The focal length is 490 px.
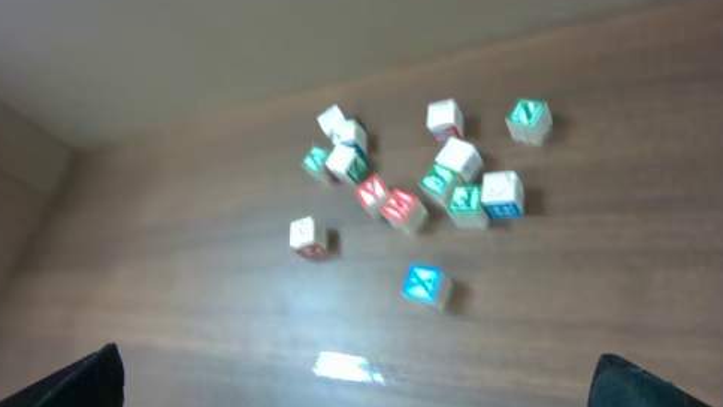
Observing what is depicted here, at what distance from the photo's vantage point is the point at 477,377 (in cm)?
39.3

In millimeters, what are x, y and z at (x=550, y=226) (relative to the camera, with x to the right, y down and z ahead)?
(165, 20, 424)

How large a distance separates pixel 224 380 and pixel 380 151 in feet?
1.00

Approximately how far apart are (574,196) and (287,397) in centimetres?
32.7

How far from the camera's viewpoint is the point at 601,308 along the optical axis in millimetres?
373

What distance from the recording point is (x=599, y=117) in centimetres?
45.1

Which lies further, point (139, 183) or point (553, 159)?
point (139, 183)

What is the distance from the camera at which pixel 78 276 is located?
76.2 centimetres

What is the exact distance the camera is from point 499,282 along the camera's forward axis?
423 millimetres

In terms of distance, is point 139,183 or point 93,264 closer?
point 93,264

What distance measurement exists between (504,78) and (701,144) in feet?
0.66

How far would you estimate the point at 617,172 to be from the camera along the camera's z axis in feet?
1.37

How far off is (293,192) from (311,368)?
22.4 cm

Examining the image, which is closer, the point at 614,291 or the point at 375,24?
the point at 614,291

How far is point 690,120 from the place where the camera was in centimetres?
40.8

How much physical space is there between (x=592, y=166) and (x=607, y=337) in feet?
0.49

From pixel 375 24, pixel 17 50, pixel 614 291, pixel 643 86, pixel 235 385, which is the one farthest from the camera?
pixel 17 50

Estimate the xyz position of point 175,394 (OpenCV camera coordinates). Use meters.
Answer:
(-0.210, 0.215, 0.544)

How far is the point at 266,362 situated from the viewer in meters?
0.50

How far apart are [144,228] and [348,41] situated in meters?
0.42

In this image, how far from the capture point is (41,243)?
87.9 cm

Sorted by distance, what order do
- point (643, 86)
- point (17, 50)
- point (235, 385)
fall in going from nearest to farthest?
point (643, 86), point (235, 385), point (17, 50)

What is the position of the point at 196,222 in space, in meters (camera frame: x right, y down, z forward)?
(-0.231, 0.026, 0.677)
